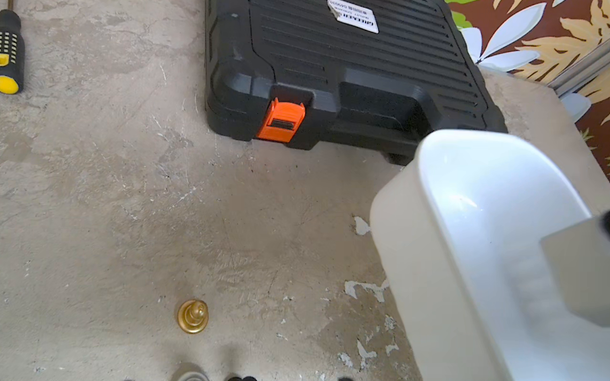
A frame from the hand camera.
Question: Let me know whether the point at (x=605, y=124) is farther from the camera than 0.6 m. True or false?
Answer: true

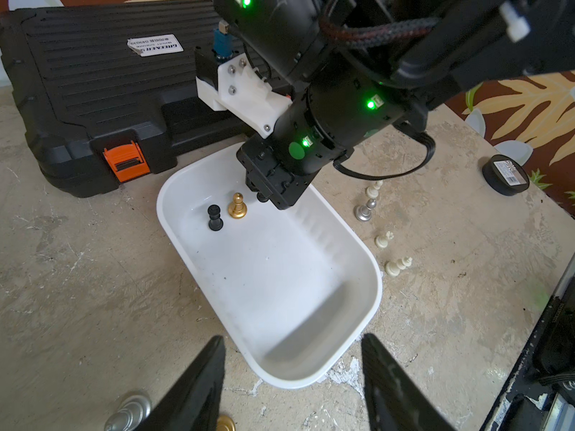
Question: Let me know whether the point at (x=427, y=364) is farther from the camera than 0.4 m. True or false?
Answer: false

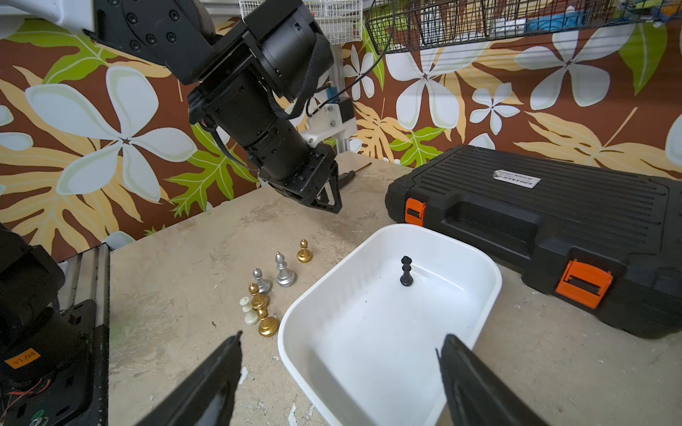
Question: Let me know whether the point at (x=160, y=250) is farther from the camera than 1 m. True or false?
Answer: false

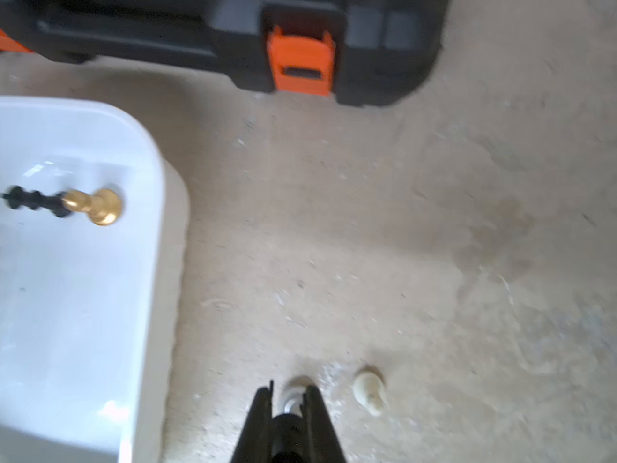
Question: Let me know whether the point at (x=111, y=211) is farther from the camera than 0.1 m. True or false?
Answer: true

